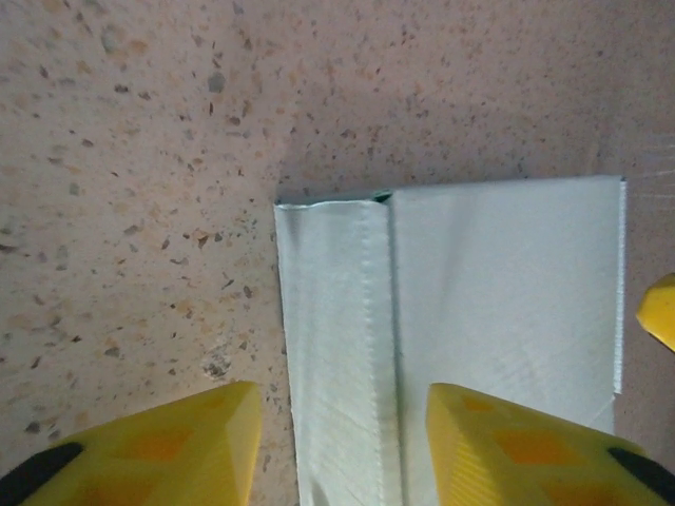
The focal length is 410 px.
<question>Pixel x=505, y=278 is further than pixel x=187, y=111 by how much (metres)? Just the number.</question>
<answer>0.022</answer>
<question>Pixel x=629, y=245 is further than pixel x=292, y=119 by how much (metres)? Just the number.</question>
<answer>0.201</answer>
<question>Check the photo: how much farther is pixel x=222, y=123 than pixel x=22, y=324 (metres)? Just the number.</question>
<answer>0.023</answer>
